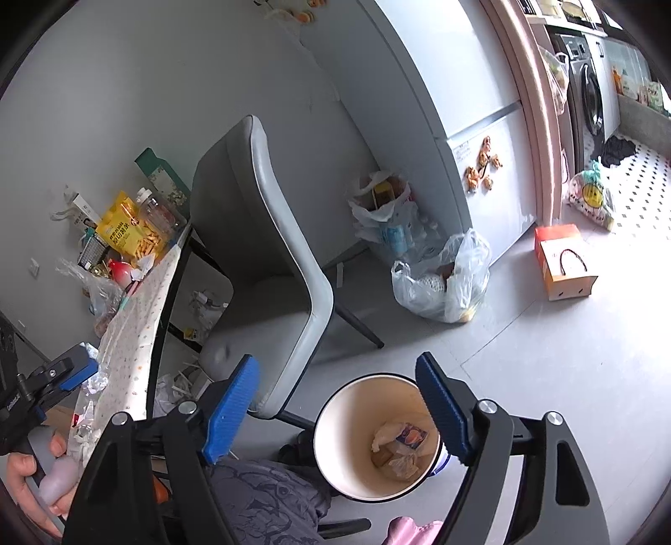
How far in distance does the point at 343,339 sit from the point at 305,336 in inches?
19.74

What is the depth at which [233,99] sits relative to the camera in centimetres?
75.2

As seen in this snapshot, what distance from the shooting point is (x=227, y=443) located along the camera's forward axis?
6.6 centimetres

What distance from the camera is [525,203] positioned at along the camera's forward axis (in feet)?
2.565

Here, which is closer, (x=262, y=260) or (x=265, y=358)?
(x=265, y=358)

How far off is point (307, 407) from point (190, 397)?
83.6 cm

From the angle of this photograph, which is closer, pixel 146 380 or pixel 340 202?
pixel 146 380

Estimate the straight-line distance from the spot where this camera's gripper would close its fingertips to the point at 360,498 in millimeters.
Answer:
365

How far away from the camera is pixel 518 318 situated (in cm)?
73.4

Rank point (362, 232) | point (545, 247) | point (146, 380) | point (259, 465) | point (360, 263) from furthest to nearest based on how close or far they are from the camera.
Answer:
1. point (360, 263)
2. point (362, 232)
3. point (545, 247)
4. point (259, 465)
5. point (146, 380)

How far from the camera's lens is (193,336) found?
123.3 cm

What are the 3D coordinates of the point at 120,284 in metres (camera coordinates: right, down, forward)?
(-0.805, -0.011, 0.713)

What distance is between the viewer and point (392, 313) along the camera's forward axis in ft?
3.419

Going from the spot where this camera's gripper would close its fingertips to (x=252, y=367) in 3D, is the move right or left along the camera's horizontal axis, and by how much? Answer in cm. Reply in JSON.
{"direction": "left", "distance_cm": 3.7}

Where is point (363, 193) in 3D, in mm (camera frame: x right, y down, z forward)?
(113, -382, 1001)

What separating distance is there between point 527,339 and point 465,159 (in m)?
0.606

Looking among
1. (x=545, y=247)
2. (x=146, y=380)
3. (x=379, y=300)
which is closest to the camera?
(x=146, y=380)

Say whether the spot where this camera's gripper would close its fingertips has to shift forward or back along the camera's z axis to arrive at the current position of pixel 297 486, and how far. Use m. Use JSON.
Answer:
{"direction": "forward", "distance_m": 0.203}

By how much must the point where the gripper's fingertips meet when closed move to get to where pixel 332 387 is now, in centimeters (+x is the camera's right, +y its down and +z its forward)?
(-1.4, 35.7, 82.7)

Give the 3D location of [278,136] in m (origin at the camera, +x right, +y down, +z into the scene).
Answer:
(-0.232, -0.614, 0.898)

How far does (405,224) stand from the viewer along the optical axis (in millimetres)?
871

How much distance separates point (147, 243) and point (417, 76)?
1029mm

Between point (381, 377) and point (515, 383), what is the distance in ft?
1.700

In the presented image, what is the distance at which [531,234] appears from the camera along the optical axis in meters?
0.886

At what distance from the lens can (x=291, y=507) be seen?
0.271 meters

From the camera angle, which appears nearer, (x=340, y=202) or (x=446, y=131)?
(x=446, y=131)

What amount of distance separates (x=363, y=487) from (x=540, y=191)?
1.156 meters
